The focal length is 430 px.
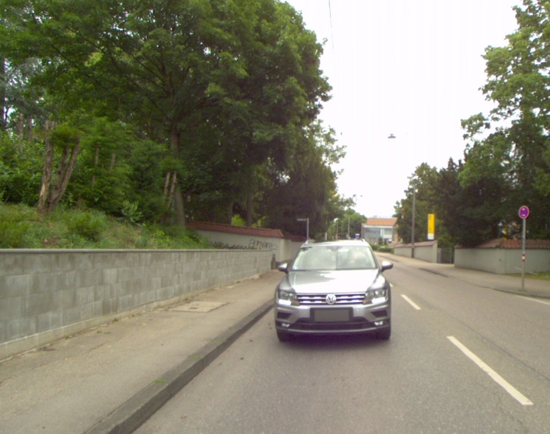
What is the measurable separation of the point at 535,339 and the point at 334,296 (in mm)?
3817

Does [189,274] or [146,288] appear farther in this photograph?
[189,274]

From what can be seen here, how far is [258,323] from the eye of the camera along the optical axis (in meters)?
8.88

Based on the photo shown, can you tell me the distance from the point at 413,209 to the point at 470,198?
35222mm

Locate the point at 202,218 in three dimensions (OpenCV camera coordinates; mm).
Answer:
(-3866, 194, 25833)

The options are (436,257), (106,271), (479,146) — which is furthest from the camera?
(436,257)

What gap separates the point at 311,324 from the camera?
5972 mm

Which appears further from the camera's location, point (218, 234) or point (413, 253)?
point (413, 253)

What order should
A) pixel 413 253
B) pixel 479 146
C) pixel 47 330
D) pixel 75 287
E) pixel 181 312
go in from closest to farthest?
1. pixel 47 330
2. pixel 75 287
3. pixel 181 312
4. pixel 479 146
5. pixel 413 253

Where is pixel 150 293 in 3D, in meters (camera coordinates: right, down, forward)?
(-2.38, 1.55, 9.01)

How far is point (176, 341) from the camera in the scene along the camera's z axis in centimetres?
697

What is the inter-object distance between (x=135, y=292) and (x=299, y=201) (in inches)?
734

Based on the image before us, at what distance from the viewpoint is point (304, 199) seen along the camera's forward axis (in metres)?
26.3

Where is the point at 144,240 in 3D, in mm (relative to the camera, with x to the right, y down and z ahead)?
(-3502, 709, 12784)

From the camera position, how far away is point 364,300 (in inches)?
235

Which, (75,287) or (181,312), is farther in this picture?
(181,312)

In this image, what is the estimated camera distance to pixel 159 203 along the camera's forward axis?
1496 cm

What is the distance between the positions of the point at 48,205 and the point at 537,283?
18.0 m

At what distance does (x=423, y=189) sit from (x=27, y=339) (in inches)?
2355

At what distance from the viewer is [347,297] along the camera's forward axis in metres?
6.07

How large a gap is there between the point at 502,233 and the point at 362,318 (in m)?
30.5

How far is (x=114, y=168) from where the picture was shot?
1287cm

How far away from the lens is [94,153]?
12.6 metres
